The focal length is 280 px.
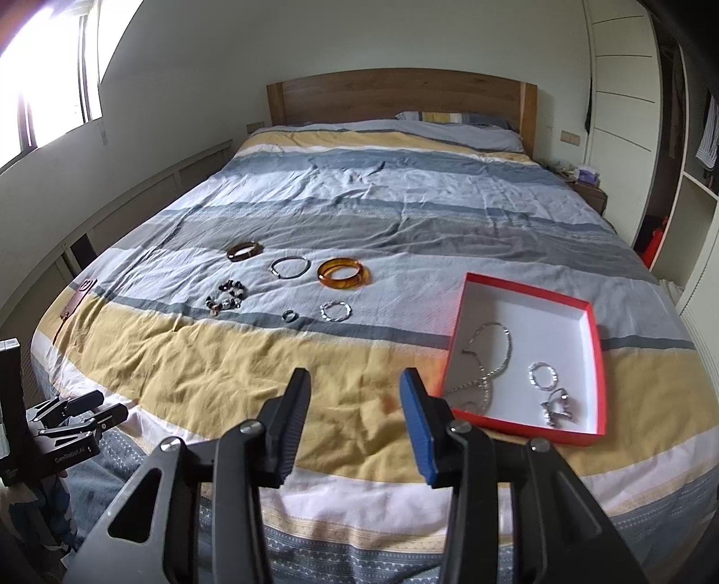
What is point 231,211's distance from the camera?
28.06 inches

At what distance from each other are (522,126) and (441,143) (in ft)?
2.35

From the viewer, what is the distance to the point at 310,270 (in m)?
0.47

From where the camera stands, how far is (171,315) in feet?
1.31

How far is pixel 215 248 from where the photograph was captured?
55.6 cm

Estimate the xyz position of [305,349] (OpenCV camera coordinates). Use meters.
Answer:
(-0.062, 0.058, 0.336)

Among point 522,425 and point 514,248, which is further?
point 514,248

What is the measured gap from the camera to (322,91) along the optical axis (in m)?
1.47

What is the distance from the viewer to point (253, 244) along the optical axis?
1.795ft

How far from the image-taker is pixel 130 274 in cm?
50.9

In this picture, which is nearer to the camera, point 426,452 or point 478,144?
point 426,452

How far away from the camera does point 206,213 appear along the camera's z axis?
0.74 metres

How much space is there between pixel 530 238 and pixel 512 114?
146.9cm

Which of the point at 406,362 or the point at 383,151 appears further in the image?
the point at 383,151

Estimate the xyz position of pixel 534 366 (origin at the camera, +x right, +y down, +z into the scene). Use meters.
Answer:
(0.224, 0.080, 0.287)

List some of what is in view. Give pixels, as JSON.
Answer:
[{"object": "long silver necklace", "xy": [492, 360]}, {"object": "red box", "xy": [593, 360]}, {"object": "small silver bracelet", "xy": [543, 375]}]

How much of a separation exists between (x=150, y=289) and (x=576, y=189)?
2.06 metres

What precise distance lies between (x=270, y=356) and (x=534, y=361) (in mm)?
336
